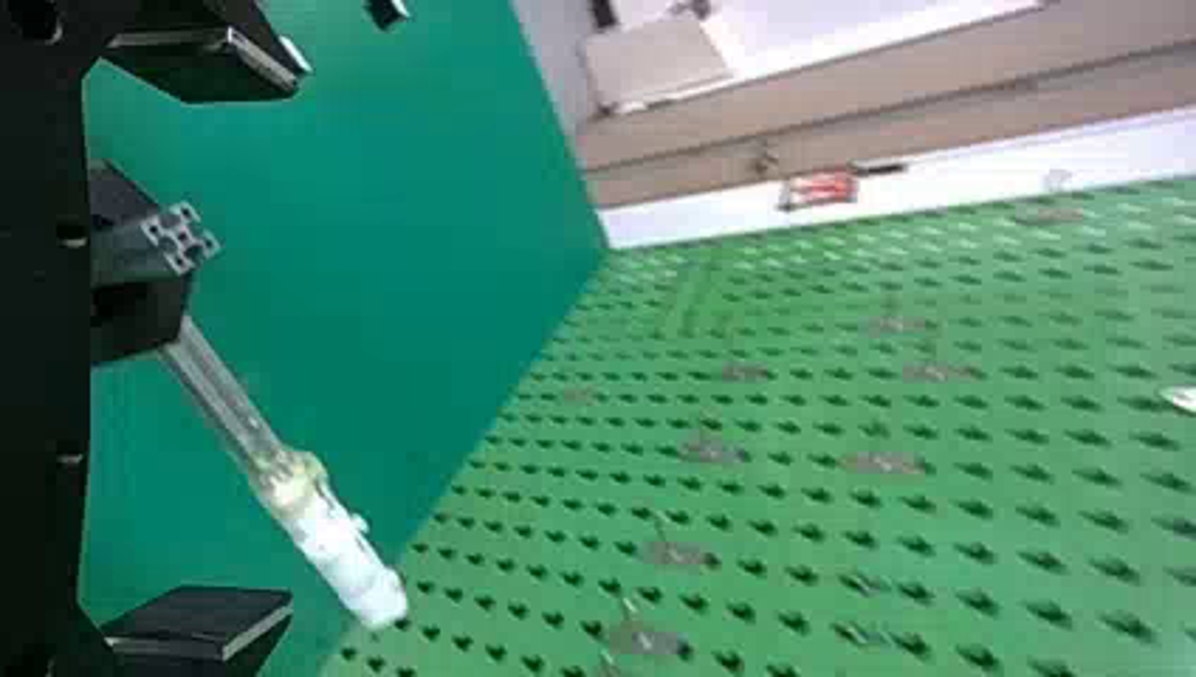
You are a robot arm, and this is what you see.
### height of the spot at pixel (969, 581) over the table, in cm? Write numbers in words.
Zero centimetres

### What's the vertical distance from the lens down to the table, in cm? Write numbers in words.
Fifty-six centimetres

